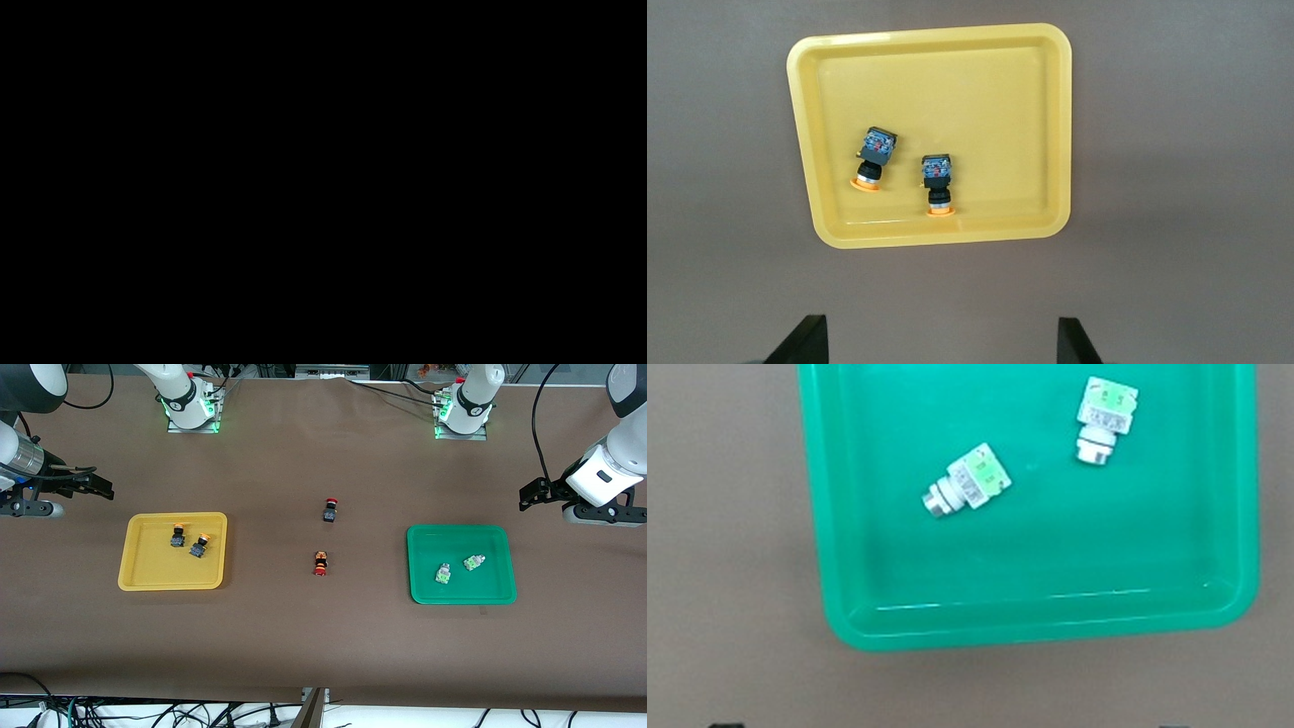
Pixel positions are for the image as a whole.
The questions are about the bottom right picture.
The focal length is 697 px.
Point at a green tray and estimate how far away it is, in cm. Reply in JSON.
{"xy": [1029, 617], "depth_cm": 54.1}
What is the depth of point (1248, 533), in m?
0.527
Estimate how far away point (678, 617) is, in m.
0.561
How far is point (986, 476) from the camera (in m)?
0.534
